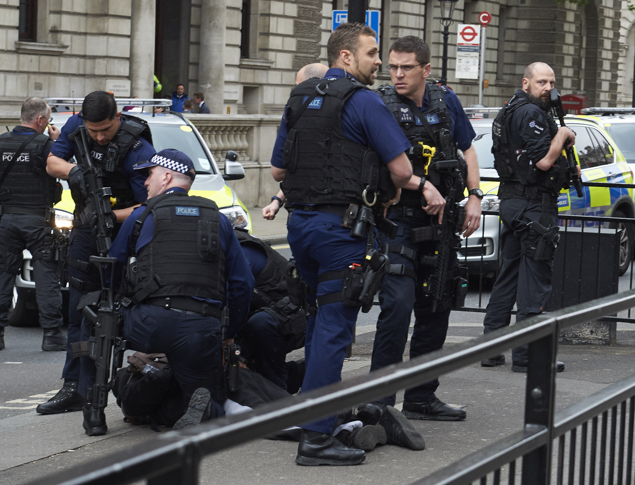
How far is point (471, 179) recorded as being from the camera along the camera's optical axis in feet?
32.7

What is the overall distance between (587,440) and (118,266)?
455cm

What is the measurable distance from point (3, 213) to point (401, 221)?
6.15 meters

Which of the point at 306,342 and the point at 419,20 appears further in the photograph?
the point at 419,20

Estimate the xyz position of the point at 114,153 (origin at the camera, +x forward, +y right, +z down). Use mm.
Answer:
(10078, -1117, -490)

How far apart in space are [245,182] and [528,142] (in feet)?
83.2

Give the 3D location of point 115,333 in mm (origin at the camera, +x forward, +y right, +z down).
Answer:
(8891, -981, 439)

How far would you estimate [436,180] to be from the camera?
924cm

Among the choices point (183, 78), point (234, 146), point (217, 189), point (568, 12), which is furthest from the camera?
point (568, 12)

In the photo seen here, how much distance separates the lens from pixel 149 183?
9242mm

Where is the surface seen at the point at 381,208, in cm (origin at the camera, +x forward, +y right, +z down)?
(831, 29, -16)

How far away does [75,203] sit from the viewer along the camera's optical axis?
1019cm

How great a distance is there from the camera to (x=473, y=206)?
31.6ft

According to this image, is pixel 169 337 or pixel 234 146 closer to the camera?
pixel 169 337

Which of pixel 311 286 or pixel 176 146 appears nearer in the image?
pixel 311 286

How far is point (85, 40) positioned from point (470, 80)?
28.7m

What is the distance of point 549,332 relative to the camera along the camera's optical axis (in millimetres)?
4234

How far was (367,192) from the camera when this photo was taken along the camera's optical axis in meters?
7.96

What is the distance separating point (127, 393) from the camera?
882 centimetres

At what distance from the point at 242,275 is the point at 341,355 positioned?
1312 mm

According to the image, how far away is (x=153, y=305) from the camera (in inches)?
336

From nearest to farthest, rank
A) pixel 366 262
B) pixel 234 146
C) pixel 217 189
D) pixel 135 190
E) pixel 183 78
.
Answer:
pixel 366 262
pixel 135 190
pixel 217 189
pixel 234 146
pixel 183 78

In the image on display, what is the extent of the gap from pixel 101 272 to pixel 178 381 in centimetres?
72
